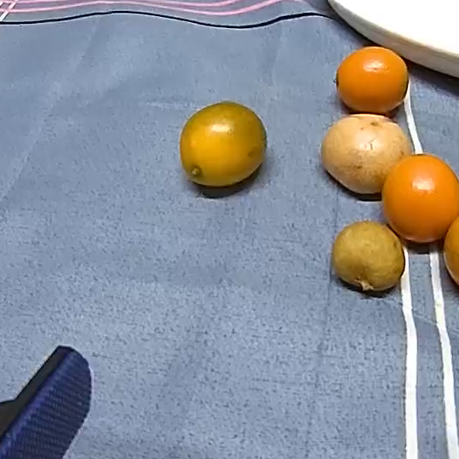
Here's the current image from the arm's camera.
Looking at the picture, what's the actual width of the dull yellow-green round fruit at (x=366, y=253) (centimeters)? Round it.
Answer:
3 cm
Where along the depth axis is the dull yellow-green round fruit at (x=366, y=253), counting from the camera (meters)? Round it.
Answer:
0.19 m
